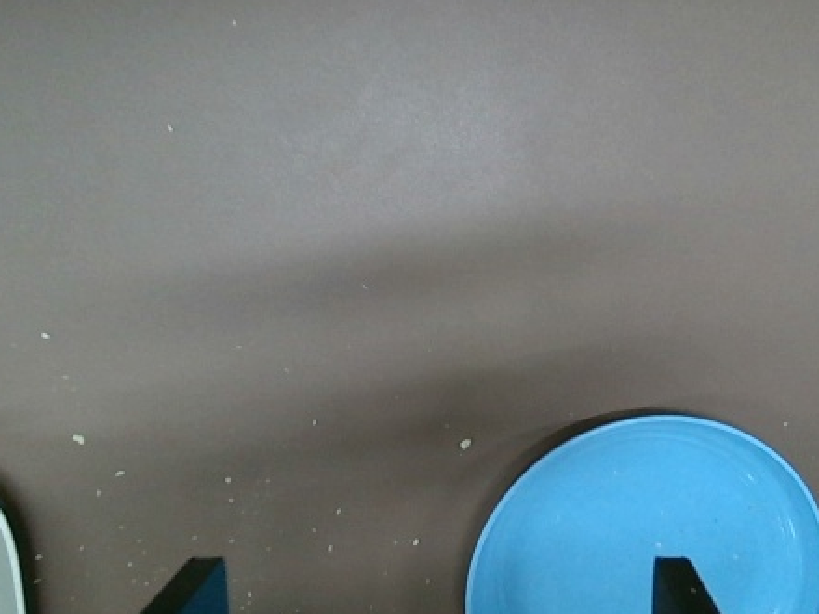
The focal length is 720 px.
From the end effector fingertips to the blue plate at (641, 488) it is 24.7 cm.
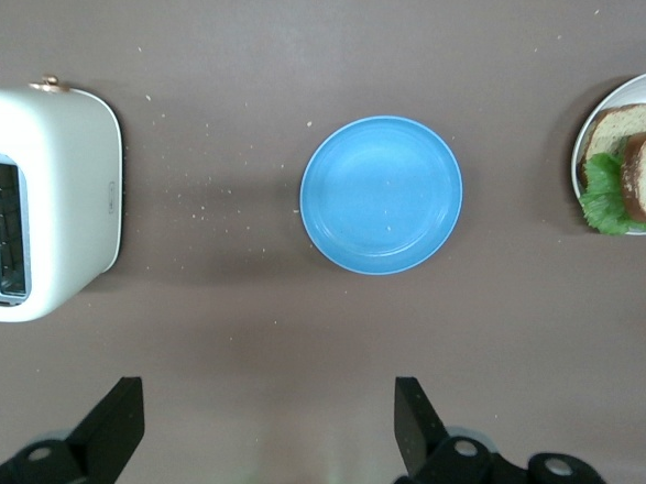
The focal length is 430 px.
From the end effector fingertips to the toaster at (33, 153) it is 32.5 cm.
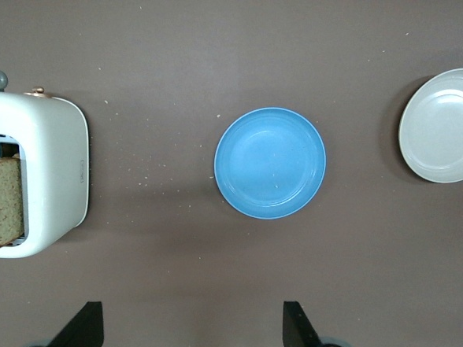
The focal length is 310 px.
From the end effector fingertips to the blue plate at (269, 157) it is 42.4 cm.
